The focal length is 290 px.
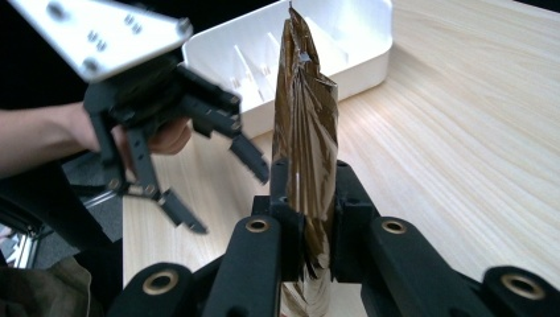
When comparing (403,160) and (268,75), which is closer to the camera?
(403,160)

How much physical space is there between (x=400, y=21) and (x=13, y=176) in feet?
2.04

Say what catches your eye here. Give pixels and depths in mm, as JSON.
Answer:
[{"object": "snack packet", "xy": [304, 132], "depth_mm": 74}]

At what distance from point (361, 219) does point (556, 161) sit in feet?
0.89

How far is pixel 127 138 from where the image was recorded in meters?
0.20

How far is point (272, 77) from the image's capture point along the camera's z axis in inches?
16.69

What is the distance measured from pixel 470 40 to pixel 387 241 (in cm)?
42.2

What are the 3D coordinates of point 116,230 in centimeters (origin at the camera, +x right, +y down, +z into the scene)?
(-67.5, 30.0, 118.4)

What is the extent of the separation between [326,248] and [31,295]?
1.308 ft

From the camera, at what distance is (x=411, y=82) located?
0.35 meters

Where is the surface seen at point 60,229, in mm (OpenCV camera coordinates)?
(-391, 126, 507)

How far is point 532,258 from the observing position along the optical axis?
0.20m

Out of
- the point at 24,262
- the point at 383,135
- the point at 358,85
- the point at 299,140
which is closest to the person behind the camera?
the point at 299,140

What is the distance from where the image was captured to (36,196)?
1.472 feet

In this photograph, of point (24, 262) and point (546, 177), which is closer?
point (546, 177)

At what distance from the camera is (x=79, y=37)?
0.16 meters

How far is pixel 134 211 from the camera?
0.33 meters

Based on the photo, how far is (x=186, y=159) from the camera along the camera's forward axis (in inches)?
14.43
